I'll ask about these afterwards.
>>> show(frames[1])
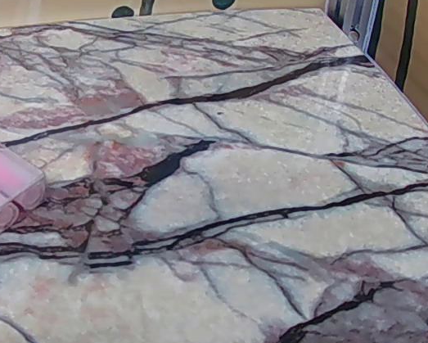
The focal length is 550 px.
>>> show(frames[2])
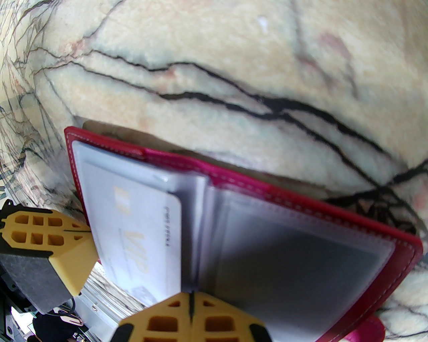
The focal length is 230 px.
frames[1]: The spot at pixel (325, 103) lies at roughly 35 centimetres from the camera.
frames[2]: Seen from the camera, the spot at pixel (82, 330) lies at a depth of 51 centimetres.
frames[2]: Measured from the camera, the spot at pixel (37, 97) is 13 centimetres away.
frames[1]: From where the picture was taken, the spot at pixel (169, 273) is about 24 centimetres away.
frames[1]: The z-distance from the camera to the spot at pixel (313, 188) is 29 centimetres.
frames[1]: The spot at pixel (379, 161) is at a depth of 31 centimetres.
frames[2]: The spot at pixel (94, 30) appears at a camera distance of 8 centimetres.
